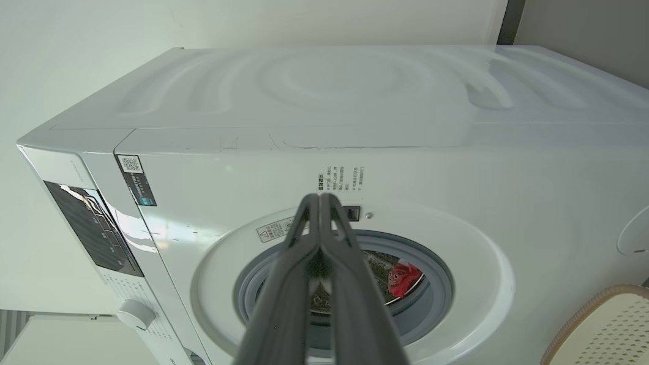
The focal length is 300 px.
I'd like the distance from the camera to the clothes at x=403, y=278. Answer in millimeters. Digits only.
620
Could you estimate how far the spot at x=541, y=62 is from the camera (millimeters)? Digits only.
592
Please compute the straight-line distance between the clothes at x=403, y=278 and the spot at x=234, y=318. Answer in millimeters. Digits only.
337
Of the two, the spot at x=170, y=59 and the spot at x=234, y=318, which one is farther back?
spot at x=170, y=59
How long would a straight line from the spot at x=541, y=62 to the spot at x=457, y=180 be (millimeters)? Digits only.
458
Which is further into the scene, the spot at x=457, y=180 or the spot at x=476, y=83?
spot at x=476, y=83
